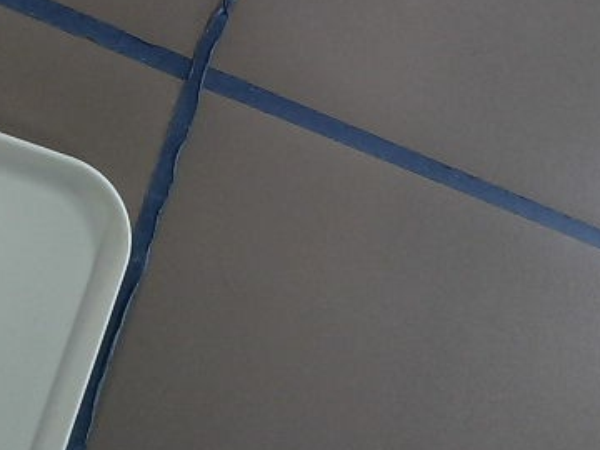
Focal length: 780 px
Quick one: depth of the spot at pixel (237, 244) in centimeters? 34.3 centimeters
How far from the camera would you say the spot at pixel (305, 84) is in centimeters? 35.5 centimeters
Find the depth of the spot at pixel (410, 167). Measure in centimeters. 38.0 centimeters
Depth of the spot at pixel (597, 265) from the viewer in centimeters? 43.3 centimeters
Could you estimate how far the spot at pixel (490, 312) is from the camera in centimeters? 40.3 centimeters
